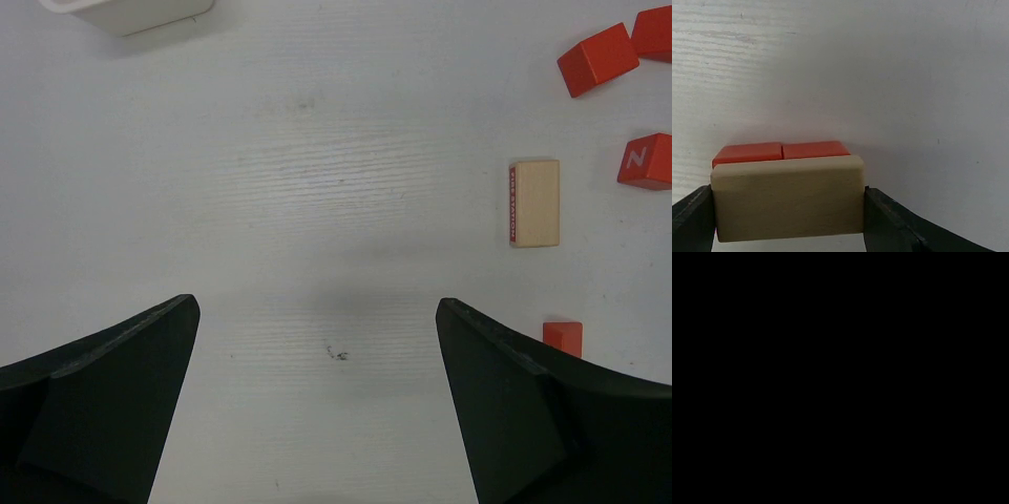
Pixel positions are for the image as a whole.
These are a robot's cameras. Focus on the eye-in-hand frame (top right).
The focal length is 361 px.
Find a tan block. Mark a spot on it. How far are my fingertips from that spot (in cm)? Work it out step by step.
Where the fingertips would meet: pixel (787, 195), depth ~ 14.9 cm
Tan block: pixel (789, 209), depth ~ 14.2 cm
Forward = object depth - fingertip depth = 14.2 - 14.9 = -0.7 cm
Right of the fingertips ~ 0.1 cm
Down from the fingertips ~ 0.5 cm
Total distance = sqrt(forward**2 + right**2 + down**2) = sqrt((-0.7)**2 + 0.1**2 + 0.5**2) = 0.9 cm
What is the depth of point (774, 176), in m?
0.14
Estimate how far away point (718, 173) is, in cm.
13.9
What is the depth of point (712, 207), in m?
0.14
